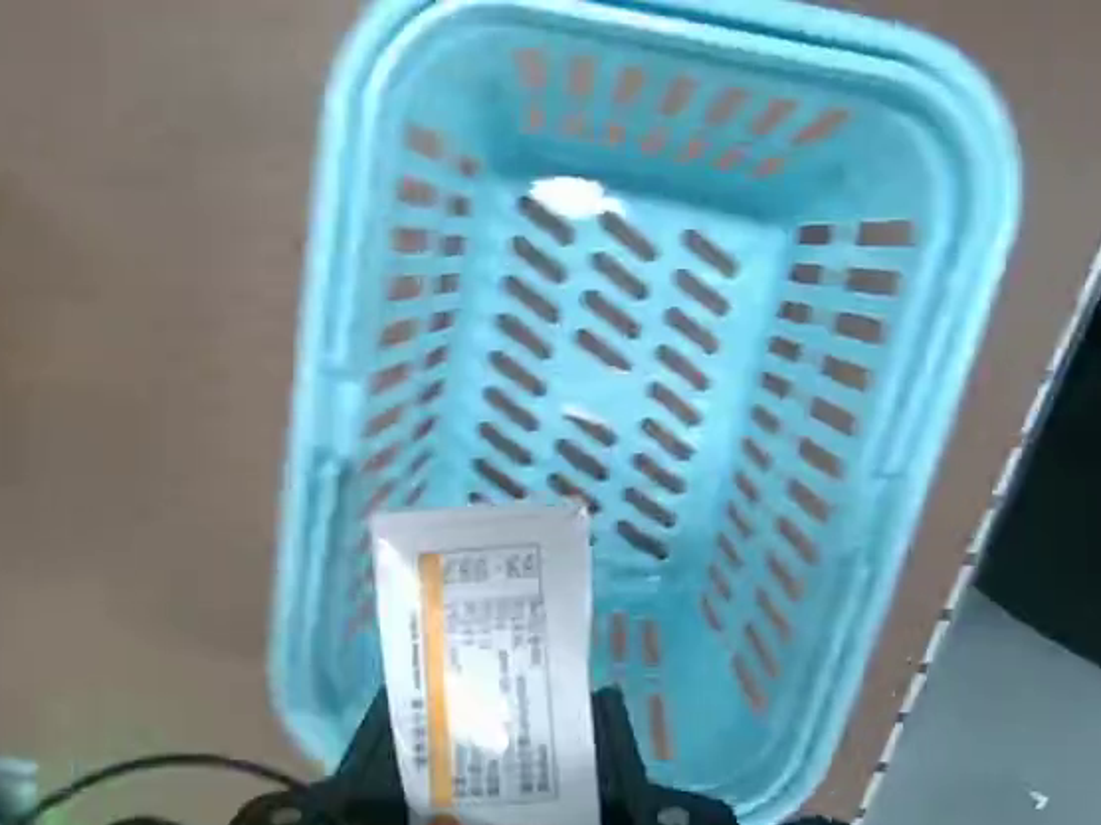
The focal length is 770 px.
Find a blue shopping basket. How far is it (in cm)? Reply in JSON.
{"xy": [648, 396], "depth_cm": 45.3}
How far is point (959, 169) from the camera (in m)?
0.26
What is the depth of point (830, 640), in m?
0.31
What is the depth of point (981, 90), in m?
0.24
